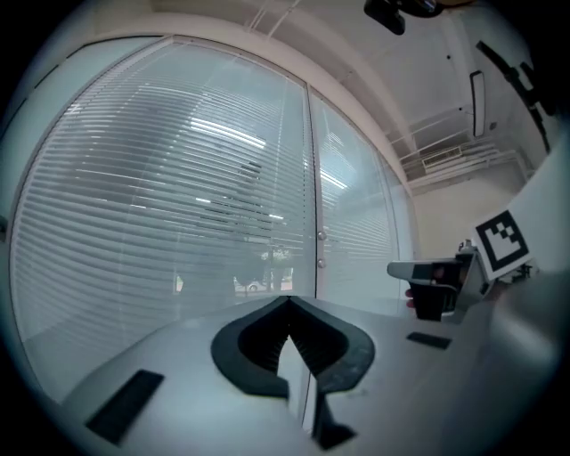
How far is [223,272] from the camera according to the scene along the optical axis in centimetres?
29.7

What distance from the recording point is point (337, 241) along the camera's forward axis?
0.55 meters

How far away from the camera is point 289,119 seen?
21.80 inches

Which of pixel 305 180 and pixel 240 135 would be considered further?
pixel 305 180

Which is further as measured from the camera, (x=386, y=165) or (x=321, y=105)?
(x=386, y=165)

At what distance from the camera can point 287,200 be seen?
0.45 m

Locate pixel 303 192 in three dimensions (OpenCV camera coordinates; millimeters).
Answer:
(65, -135, 500)

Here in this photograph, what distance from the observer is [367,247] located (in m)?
0.71

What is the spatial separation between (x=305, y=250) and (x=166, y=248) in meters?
0.39

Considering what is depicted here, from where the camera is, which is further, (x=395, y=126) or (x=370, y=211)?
(x=395, y=126)

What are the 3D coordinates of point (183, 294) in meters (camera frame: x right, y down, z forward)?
(-0.223, 0.144, 0.232)

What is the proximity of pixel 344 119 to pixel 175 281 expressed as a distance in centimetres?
163.1

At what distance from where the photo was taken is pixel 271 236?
39.3 centimetres

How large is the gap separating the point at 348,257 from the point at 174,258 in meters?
0.64

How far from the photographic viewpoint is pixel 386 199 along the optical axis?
1.16m

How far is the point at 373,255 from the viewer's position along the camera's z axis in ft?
2.46

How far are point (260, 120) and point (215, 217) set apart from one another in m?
0.44

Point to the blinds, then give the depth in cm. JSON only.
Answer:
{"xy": [161, 213], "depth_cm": 23.7}
